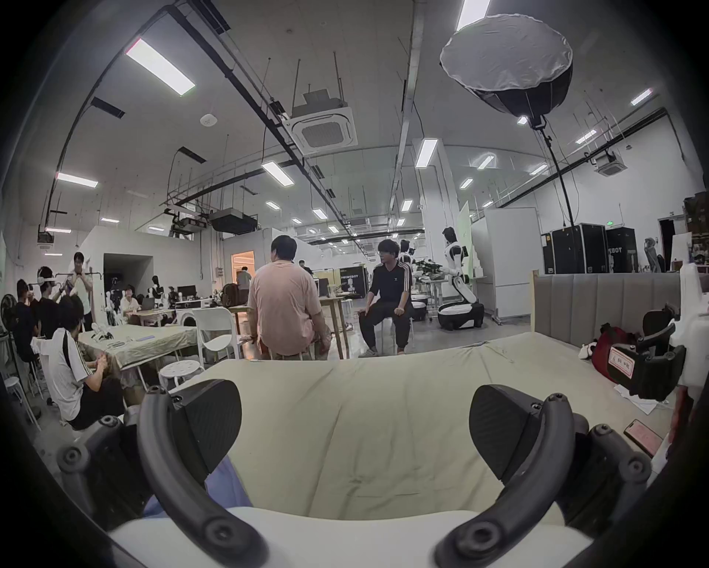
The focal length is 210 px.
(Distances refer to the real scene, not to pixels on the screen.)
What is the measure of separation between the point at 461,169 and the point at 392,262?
6.431 m

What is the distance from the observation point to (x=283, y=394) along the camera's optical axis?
2.423 ft

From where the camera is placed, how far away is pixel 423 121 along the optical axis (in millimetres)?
4383

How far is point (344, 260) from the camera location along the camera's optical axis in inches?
335.57

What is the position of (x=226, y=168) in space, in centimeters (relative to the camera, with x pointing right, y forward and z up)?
(-406.7, 519.6, 369.0)

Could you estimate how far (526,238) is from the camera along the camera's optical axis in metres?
2.543

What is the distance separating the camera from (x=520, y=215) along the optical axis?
8.310 feet

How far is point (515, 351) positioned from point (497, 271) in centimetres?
243.4

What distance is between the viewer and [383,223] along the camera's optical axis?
8.668m

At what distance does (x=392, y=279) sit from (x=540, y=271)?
2.587 m

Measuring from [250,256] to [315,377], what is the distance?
7.158 m

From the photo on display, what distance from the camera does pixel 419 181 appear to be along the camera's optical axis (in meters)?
5.746

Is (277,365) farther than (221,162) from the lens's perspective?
No

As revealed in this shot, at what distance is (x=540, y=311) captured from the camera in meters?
0.913

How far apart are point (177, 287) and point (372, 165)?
7.826 metres

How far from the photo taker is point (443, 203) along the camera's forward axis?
5.544 metres

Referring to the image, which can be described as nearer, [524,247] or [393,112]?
[524,247]

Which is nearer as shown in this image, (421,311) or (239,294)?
(239,294)

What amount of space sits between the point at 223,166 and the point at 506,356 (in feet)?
24.980

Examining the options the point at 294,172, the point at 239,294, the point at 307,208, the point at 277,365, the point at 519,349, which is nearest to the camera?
the point at 519,349

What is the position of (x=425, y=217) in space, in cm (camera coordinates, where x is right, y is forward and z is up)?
(208.5, 584.2, 198.1)

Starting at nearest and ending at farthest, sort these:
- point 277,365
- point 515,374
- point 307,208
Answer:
1. point 515,374
2. point 277,365
3. point 307,208

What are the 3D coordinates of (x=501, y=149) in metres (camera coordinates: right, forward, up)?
(5.153, 5.216, 4.773)
